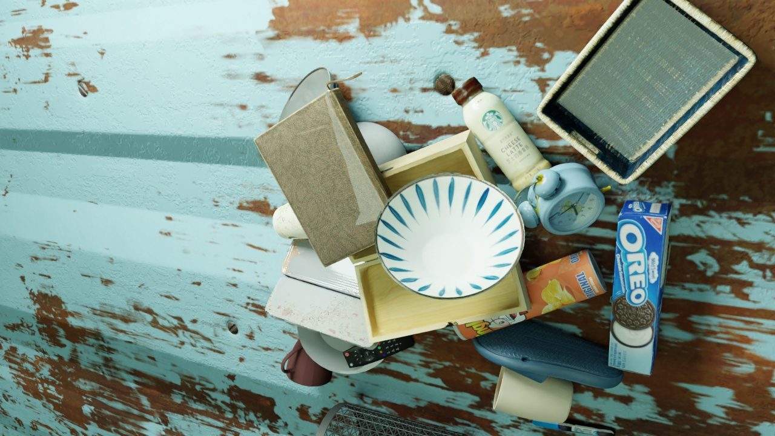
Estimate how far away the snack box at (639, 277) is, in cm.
72.6
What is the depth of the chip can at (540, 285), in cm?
78.3
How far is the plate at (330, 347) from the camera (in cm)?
98.7
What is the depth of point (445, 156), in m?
0.745
